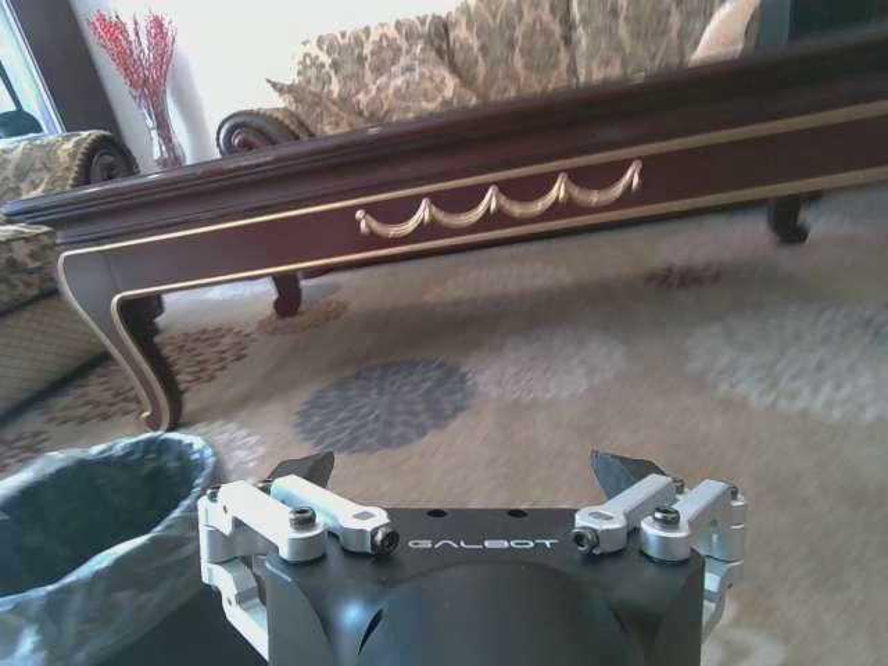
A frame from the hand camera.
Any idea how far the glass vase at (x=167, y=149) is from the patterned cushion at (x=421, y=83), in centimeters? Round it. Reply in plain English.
I'd say 147 centimetres.
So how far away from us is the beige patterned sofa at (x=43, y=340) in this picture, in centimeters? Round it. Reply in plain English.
Roughly 142 centimetres.
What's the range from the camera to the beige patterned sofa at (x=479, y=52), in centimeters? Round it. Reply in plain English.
The depth is 235 centimetres.
